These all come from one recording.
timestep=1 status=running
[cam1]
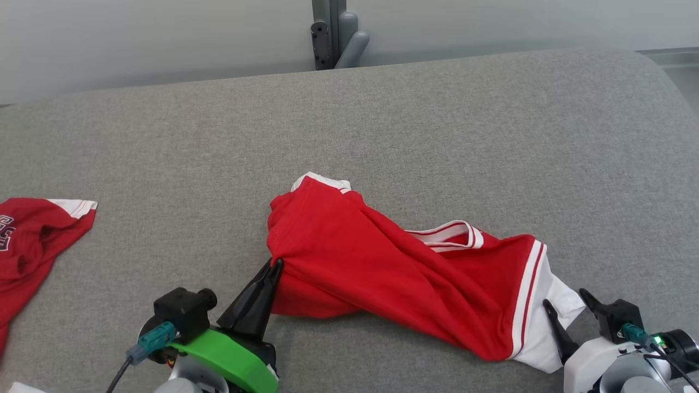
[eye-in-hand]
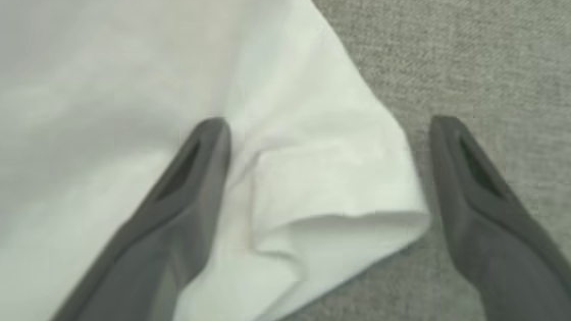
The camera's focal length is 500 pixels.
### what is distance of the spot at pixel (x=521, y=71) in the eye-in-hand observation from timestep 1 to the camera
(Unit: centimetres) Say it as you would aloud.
eleven centimetres

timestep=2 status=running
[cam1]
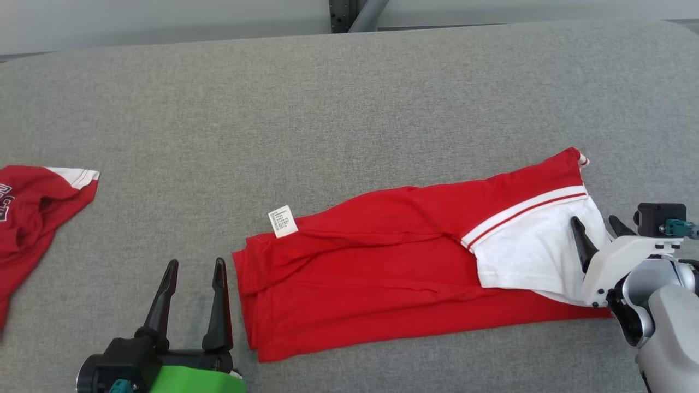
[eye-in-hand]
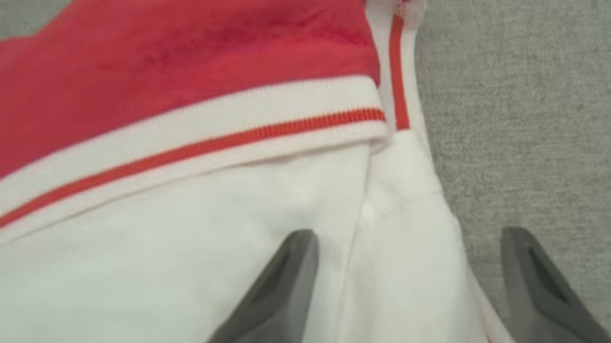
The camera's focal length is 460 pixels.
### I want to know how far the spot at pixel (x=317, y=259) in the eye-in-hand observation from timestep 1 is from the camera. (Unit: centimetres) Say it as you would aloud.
nine centimetres

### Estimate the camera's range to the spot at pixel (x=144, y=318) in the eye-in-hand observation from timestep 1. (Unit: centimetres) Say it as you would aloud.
seven centimetres

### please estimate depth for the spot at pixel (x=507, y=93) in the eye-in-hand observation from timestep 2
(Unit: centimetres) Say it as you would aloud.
twelve centimetres

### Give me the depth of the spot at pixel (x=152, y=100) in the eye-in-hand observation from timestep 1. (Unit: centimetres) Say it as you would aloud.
ten centimetres

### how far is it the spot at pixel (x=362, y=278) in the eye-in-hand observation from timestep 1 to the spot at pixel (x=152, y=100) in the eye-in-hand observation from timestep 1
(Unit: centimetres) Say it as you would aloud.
five centimetres

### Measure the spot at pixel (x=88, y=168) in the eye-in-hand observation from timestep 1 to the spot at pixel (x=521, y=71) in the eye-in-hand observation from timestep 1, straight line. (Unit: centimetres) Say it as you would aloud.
nine centimetres

